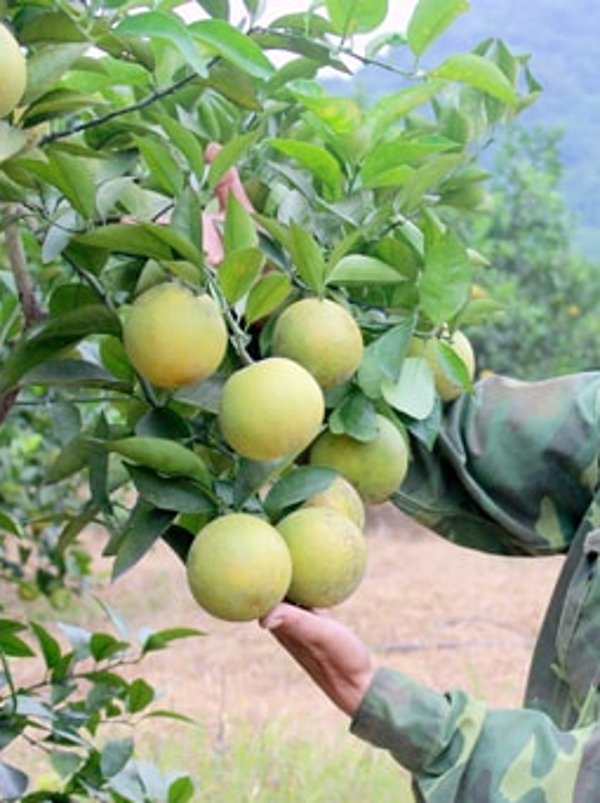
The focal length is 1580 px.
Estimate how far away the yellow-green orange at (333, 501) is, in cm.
115.3
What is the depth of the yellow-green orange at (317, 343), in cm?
110.1
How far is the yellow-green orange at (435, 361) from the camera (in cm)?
130.9
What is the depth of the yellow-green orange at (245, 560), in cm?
104.8
